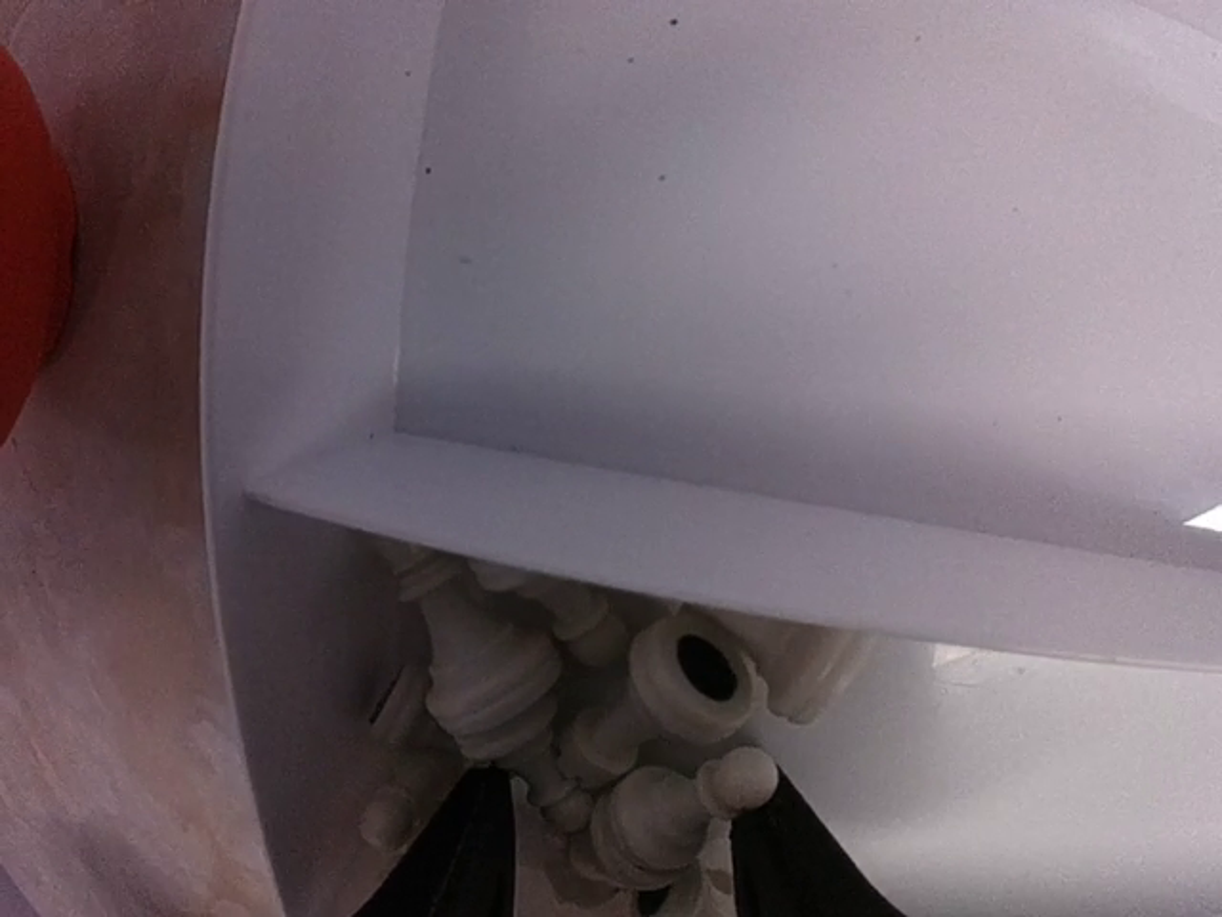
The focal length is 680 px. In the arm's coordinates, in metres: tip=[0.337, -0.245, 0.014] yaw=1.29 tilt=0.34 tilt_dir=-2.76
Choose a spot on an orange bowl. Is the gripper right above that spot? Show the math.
Orange bowl: pixel (41, 310)
Spot straight below the gripper: (621, 793)
Gap right in the image ~ -0.103 m
Gap up in the image ~ 0.080 m
Image right, in the arm's axes = (cos(yaw), sin(yaw)) = (cos(1.29), sin(1.29)) = (0.277, 0.961)
Image up, in the arm's axes = (-sin(yaw), cos(yaw)) = (-0.961, 0.277)
Move = gap right * image right + gap up * image up = -0.103 * (0.277, 0.961) + 0.080 * (-0.961, 0.277) = (-0.105, -0.077) m
Goal = tip + move = (0.337, -0.245) + (-0.105, -0.077) = (0.232, -0.322) m
Distance to move = sqrt((-0.105)**2 + (-0.077)**2) = 0.130 m
Lined up (within 0.02 m)? 0.130 >= 0.02, so no
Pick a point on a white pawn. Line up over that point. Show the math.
White pawn: pixel (646, 835)
Spot straight below the gripper: (621, 793)
Gap right in the image ~ 0.006 m
Gap up in the image ~ 0.004 m
Image right, in the arm's axes = (cos(yaw), sin(yaw)) = (cos(1.29), sin(1.29)) = (0.277, 0.961)
Image up, in the arm's axes = (-sin(yaw), cos(yaw)) = (-0.961, 0.277)
Move = gap right * image right + gap up * image up = 0.006 * (0.277, 0.961) + 0.004 * (-0.961, 0.277) = (-0.002, 0.007) m
Goal = tip + move = (0.337, -0.245) + (-0.002, 0.007) = (0.335, -0.238) m
Distance to move = sqrt((-0.002)**2 + 0.007**2) = 0.007 m
Lined up already (within 0.02 m)? 0.007 < 0.02, so yes
